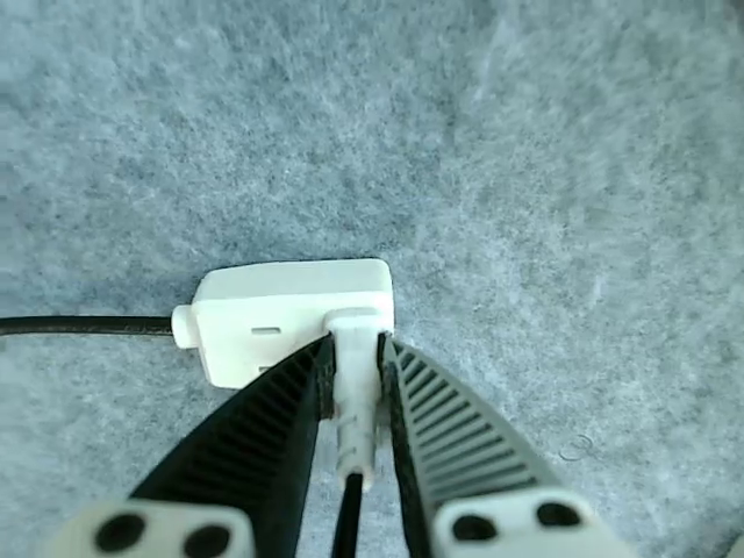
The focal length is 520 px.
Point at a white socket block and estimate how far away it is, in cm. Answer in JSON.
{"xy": [251, 314], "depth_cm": 11.9}
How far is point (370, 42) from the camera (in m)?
0.099
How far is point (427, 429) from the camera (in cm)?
9.6
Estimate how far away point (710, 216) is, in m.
0.107
